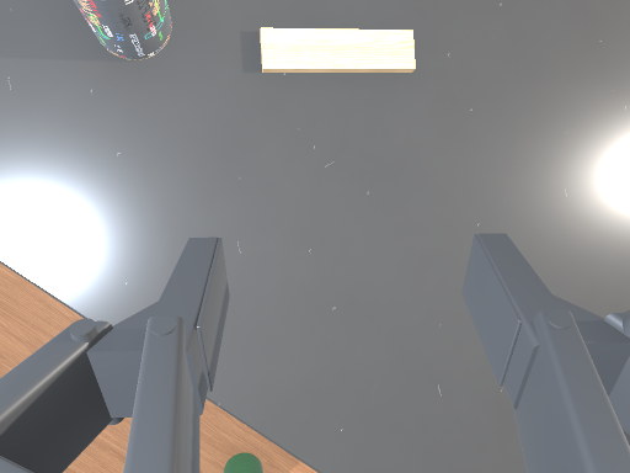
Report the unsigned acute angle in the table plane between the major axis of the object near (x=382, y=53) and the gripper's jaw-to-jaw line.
3 degrees
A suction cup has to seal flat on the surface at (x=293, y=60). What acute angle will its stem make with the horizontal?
90 degrees
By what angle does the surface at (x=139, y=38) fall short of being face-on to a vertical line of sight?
90 degrees
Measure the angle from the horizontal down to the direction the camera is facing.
80 degrees
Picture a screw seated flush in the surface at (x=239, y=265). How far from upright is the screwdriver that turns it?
0 degrees
